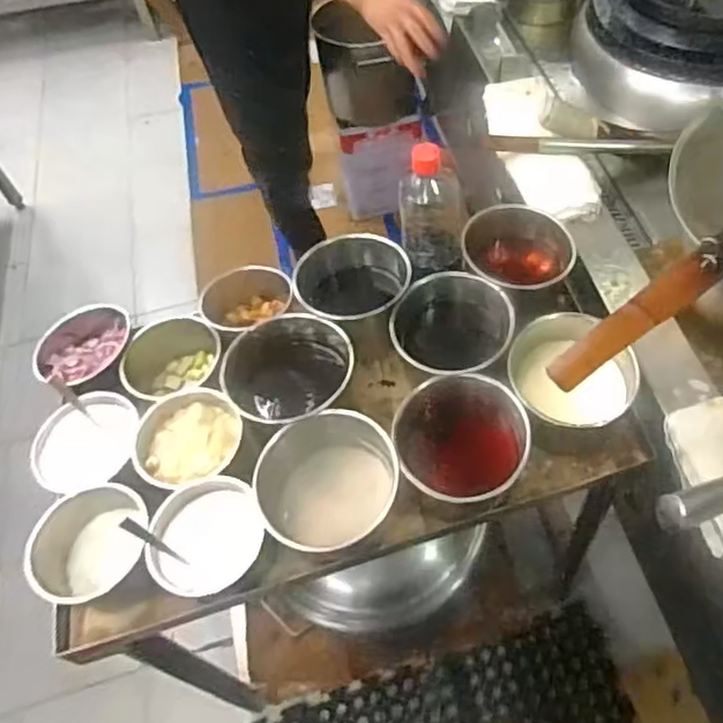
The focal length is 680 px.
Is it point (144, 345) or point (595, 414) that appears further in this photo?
point (144, 345)

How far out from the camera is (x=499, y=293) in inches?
33.43

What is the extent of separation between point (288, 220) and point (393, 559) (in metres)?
0.847

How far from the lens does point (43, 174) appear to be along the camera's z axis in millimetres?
2098

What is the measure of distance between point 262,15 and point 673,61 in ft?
2.577

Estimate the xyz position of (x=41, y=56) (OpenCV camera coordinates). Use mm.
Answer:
(-1047, -1042, 2347)

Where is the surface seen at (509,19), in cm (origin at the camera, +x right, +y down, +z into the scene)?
(30.0, -68.8, 126.0)

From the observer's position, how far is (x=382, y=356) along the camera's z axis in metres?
0.936

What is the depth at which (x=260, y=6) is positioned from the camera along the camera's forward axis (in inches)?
50.81

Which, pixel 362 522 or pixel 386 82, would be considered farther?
pixel 386 82

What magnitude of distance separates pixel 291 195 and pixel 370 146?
29.6 centimetres

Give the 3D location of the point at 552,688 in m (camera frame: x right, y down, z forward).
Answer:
(0.367, 0.592, 1.310)

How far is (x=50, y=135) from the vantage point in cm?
216.2

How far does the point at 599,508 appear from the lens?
1020 millimetres

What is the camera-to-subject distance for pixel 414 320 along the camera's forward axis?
0.883 meters

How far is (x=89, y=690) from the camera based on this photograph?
5.069 feet

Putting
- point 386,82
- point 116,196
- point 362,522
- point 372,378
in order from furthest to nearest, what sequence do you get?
point 116,196 → point 386,82 → point 372,378 → point 362,522

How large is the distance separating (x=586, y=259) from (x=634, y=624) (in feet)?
2.488

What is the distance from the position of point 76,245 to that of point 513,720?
5.210 ft

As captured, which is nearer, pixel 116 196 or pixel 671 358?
pixel 671 358

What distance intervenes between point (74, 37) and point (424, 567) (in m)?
2.182

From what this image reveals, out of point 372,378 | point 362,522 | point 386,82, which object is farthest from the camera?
point 386,82

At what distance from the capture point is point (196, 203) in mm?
2015
